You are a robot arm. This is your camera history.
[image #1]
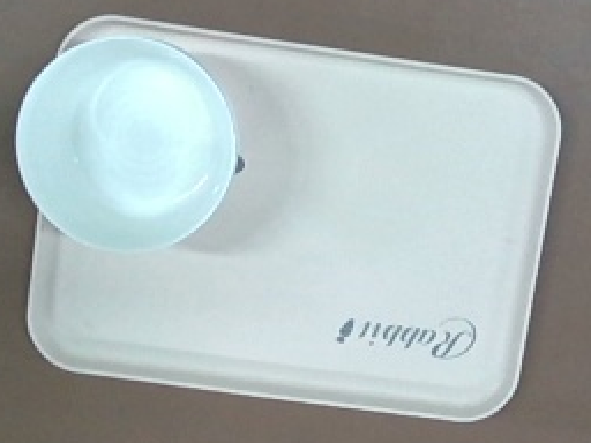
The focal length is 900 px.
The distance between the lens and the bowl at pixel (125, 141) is 20.7 inches.
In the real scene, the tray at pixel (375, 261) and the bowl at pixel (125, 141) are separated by 6.6 inches, point to point.
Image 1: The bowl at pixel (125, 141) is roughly 4.7 inches across.
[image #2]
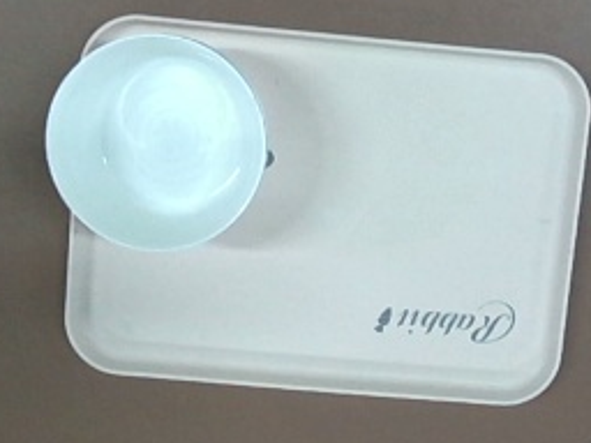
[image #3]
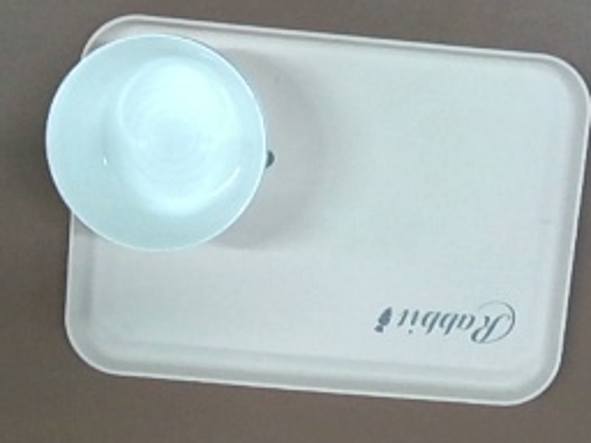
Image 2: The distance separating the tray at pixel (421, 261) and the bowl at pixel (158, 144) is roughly 6.9 inches.
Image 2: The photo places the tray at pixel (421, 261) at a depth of 22.0 inches.
